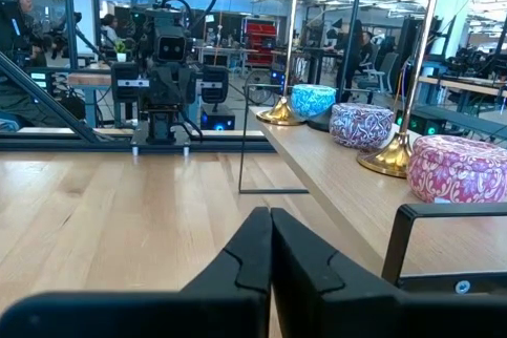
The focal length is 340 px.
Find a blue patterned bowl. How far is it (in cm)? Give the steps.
Location: (312, 98)
Edge pixels: (291, 101), (334, 101)
Span in pixels = 334 - 291 = 43 px
Actual span: about 5.7 cm
Distance from the camera = focal length * actual span / span in pixels = 340 * 5.7 / 43 = 45.1 cm
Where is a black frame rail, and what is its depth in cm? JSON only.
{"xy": [504, 280], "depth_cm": 16.0}
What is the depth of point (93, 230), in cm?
43.9
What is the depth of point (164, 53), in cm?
55.8
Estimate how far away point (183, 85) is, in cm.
54.2
